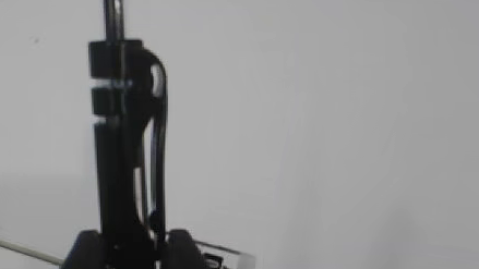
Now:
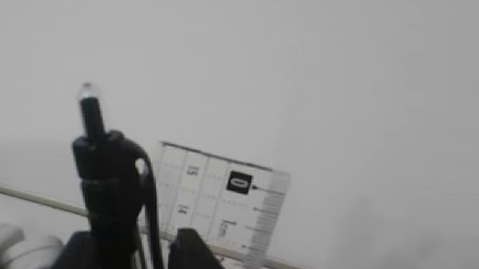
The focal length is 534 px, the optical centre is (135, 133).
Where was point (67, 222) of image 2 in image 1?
out of view
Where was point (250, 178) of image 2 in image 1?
[221, 259]
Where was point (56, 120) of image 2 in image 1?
[59, 177]
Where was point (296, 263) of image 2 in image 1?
out of view
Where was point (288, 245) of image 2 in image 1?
out of view
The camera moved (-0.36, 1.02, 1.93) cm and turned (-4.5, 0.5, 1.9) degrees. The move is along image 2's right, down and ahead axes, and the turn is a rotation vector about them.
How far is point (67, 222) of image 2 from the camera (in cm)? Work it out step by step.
Same point in image 1: out of view, so can't triangulate
Depth ≈ 25.7 cm
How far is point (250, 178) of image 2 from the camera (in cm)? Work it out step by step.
Same point in image 1: (221, 259)
Lens distortion: small
Corrected for the turn = (221, 259) rotated by (4.5, -0.5, -1.9) degrees = (218, 213)
Shift in y = 213 - 178 = 35 px
Pixels from centre = 213 - 133 = 80 px
Depth = (focal length · move down - pixels from centre · move ahead) / shift = (534 · 1.02 - 80 · 1.93) / 35 = (544.68 - 154.4) / 35 = 390.28 / 35 = 11.2 cm
